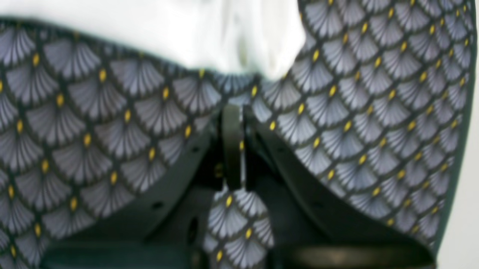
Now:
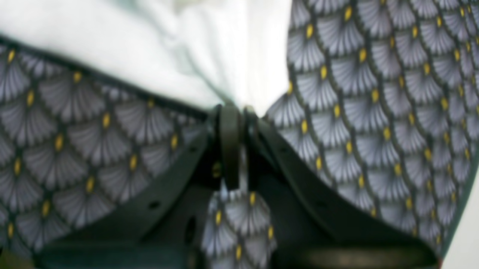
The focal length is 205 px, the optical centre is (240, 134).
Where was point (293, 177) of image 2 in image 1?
on the gripper
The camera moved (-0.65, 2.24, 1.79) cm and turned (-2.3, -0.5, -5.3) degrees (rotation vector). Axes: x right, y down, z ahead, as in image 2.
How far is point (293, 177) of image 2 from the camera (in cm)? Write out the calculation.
Match in image 1: it moves with the camera, so can't triangulate
Estimated depth ~ 6.7 cm
